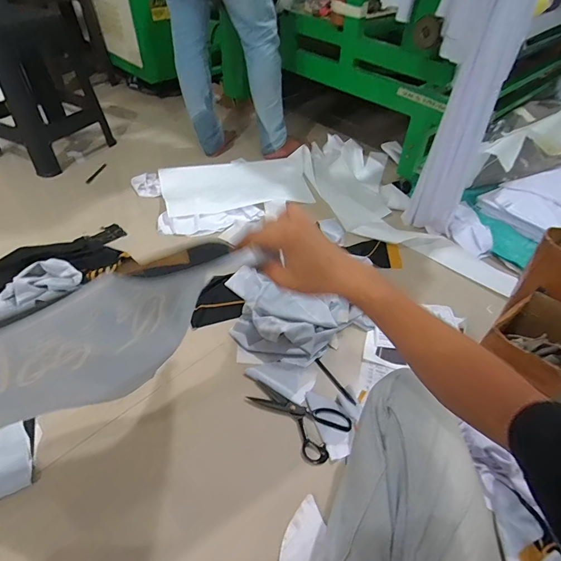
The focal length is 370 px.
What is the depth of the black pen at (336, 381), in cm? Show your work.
Opposite edges: (315, 359), (356, 405)
True span parallel to the image plane ≈ 13.6 cm
Span in the image = √((356 − 315)² + (405 − 359)²) = 62 px
Depth = focal length × true span / span in the image = 370 × 13.6 / 62 = 81.2 cm
